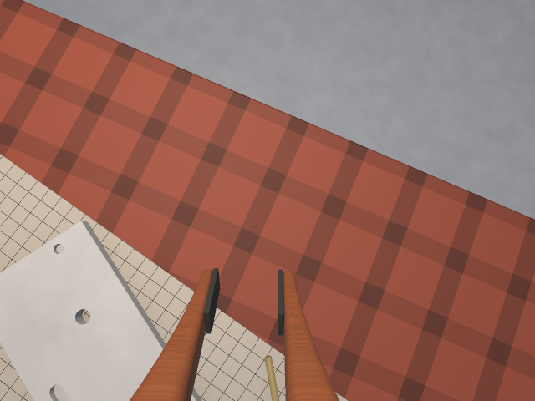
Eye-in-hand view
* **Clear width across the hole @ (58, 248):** 0.8 centimeters
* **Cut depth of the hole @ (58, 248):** 0.4 centimeters
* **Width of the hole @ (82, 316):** 1.1 centimeters
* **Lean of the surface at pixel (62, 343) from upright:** 90 deg
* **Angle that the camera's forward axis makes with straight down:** 9 deg
